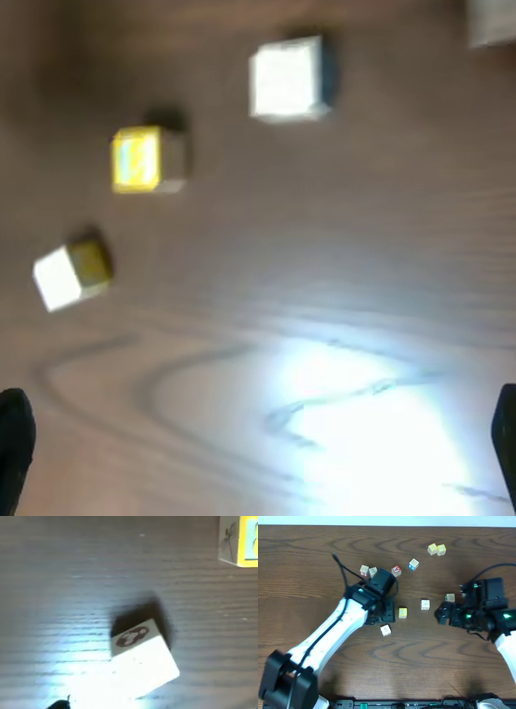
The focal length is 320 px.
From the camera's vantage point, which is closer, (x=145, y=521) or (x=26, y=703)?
(x=145, y=521)

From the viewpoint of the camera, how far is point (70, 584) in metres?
0.20

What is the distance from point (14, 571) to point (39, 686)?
0.08 meters

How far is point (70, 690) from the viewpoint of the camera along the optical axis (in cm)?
21.7

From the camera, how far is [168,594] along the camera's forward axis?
0.671 ft

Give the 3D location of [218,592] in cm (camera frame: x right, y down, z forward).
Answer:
(6.0, -1.3, 20.7)

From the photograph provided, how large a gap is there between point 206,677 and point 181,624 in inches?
1.81

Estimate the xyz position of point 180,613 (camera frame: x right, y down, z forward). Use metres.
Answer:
(0.034, 0.001, 0.209)

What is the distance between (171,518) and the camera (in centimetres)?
19.2

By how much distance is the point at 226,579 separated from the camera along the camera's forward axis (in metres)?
0.20

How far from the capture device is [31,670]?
21.0cm

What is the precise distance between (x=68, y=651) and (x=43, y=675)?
0.073ft

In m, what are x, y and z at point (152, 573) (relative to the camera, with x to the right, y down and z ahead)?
(0.015, -0.025, 0.200)

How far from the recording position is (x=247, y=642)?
22.0 centimetres

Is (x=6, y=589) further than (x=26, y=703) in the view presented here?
No

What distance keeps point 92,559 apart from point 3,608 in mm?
60

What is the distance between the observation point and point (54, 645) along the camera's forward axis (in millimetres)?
207

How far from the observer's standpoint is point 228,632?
0.710ft

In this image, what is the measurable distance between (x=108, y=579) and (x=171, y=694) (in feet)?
0.30
